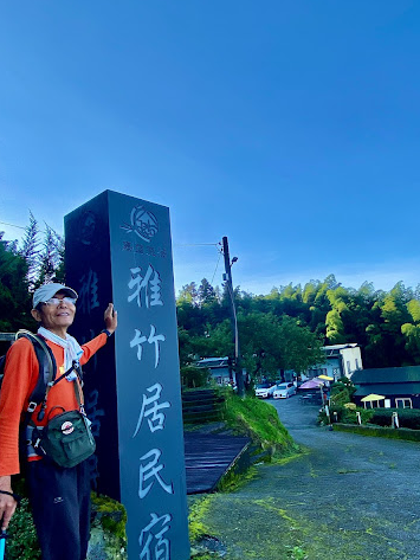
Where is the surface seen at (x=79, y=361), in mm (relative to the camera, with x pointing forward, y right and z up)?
(2301, -727, -465)

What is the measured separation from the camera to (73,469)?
6.34ft

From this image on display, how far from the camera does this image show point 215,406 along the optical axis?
34.5ft

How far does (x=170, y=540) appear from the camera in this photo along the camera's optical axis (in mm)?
2468

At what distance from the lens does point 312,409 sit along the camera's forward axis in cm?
2906

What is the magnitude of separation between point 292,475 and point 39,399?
5.51 meters

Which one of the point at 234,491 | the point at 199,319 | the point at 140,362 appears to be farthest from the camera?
the point at 199,319

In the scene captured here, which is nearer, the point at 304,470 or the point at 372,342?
the point at 304,470

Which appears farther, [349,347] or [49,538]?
[349,347]

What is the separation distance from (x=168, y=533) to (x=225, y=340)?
19.5 meters

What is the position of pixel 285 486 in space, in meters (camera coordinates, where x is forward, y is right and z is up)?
(5.38, 1.05, -2.87)

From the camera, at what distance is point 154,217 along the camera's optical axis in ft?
9.78

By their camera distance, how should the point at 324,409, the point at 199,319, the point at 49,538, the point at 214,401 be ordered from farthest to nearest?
the point at 199,319 > the point at 324,409 > the point at 214,401 > the point at 49,538

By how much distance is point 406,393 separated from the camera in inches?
1173

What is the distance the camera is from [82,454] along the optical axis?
6.08 ft

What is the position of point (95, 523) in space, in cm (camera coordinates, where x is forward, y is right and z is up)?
(212, -62, -131)

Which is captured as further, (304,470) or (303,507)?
(304,470)

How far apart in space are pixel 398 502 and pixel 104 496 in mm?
3272

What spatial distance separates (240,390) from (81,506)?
1361 centimetres

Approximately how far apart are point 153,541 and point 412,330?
4829cm

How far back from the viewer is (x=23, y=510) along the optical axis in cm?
264

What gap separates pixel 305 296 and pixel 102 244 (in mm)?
63856

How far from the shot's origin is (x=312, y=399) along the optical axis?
119ft
